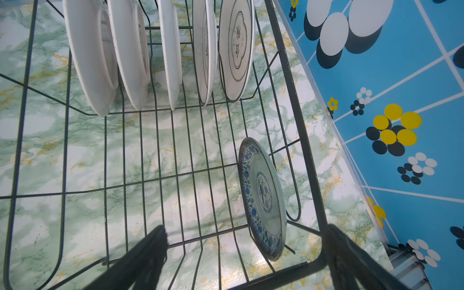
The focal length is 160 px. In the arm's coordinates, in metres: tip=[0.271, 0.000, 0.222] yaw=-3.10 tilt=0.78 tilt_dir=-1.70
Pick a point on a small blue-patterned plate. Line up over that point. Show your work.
Small blue-patterned plate: at (264, 195)
Spot straight below the gripper: (222, 208)
Gap right in the picture ≈ 0.046 m
Gap up in the picture ≈ 0.021 m
Picture right, in the arm's axes = (cos(yaw), sin(yaw)) = (cos(-3.10), sin(-3.10)) = (-0.999, -0.042)
Picture up, in the arm's axes = (-sin(yaw), cos(yaw)) = (0.042, -0.999)
Move = gap right × picture right + gap up × picture up = 0.046 × (-0.999, -0.042) + 0.021 × (0.042, -0.999) = (-0.045, -0.023) m
Goal = tip + move = (0.271, 0.000) + (-0.045, -0.023) = (0.226, -0.023) m
Distance to move = √((-0.045)² + (-0.023)²) = 0.051 m
Already lined up (within 0.02 m)? 0.051 ≥ 0.02, so no
